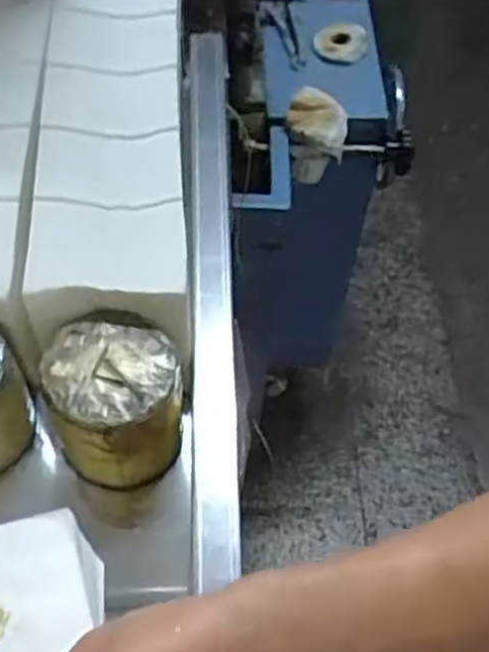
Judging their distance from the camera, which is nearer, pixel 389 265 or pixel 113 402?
pixel 113 402

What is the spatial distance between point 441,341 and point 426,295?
0.147 m

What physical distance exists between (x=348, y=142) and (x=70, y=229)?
59.9 cm

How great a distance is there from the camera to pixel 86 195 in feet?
1.921

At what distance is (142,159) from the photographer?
61.6 cm

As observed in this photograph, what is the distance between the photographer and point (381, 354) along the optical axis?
5.998 ft

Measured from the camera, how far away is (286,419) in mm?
1668

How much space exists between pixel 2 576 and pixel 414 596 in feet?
0.821

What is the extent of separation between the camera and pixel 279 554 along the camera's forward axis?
149.2cm

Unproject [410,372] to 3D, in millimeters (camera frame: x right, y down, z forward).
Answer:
(403, 118, 1824)

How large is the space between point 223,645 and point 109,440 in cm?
18.1

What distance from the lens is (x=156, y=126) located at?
63.6 centimetres

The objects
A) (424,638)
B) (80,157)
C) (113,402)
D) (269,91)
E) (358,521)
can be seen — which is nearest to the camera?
(424,638)

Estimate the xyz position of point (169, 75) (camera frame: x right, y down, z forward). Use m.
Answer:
(-0.064, -0.209, 0.675)

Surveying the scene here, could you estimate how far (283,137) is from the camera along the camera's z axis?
1.053m

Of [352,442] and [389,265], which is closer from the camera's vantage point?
[352,442]

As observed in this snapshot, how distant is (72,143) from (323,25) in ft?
2.312

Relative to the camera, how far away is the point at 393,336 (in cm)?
186.4

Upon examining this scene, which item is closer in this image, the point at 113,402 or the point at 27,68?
the point at 113,402

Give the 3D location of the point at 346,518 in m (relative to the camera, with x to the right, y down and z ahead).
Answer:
(0.219, 0.415, 1.570)

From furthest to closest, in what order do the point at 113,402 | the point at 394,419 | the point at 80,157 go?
1. the point at 394,419
2. the point at 80,157
3. the point at 113,402

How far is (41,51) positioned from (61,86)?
0.152 feet

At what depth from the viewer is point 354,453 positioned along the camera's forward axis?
5.429 feet
